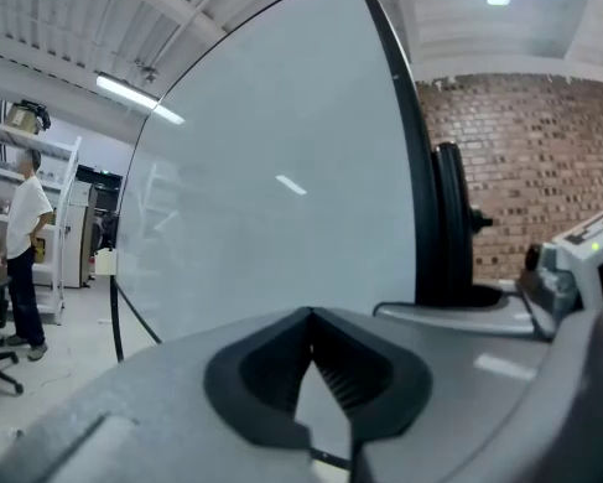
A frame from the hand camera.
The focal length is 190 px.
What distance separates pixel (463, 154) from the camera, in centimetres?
81.3 centimetres
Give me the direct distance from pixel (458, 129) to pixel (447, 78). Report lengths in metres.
0.438 metres
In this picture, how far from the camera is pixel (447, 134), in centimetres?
85.3 centimetres
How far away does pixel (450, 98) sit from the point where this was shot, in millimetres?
809 millimetres
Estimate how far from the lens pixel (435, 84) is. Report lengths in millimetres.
848 millimetres
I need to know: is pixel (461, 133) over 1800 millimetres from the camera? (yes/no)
No
